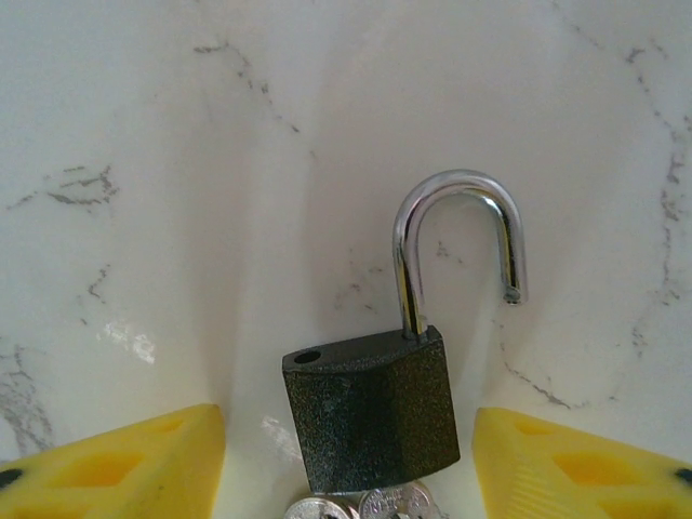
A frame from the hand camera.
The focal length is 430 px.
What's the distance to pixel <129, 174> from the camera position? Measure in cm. I'd estimate 8 cm.
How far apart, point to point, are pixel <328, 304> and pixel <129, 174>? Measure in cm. 5 cm or so.
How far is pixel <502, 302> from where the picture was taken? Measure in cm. It's roughly 9 cm from the lens.
